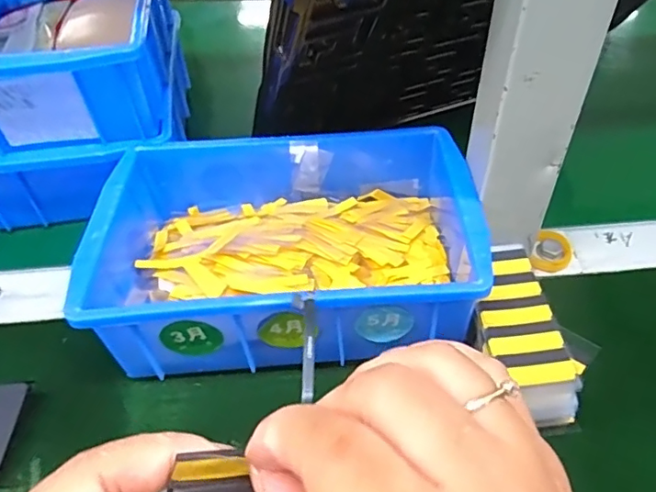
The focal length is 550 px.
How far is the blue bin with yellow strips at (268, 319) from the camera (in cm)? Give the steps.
Endpoints: (70, 268), (491, 233)
Real size ≈ 24.3 cm
Apparent size = √((491 − 70)² + (268 − 233)²) = 422 px
Distance = focal length × real size ÷ apparent size = 550 × 24.3 ÷ 422 = 31.7 cm
